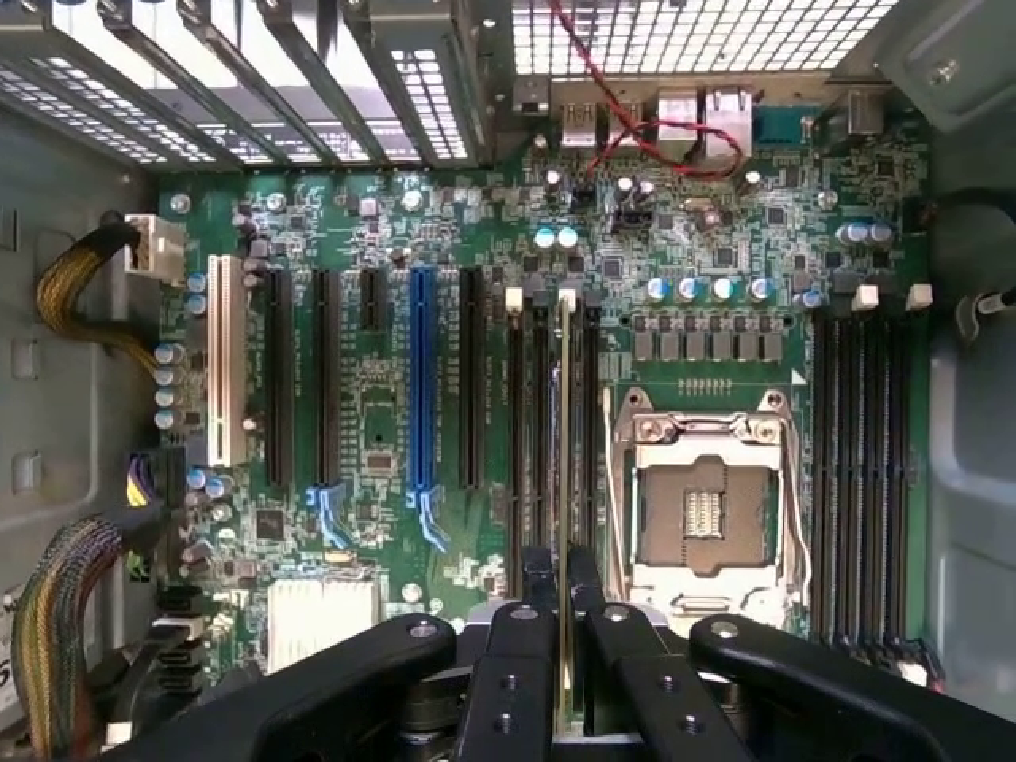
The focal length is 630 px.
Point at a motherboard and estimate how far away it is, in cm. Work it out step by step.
Location: (429, 377)
Opposite edges: (159, 407), (927, 370)
Size in the image = √((927 − 159)² + (407 − 370)²) = 769 px
Real size ≈ 31.9 cm
Depth = focal length × real size / size in the image = 630 × 31.9 / 769 = 26.1 cm
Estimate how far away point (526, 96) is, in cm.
23.0
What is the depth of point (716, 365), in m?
0.26
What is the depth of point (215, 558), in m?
0.27
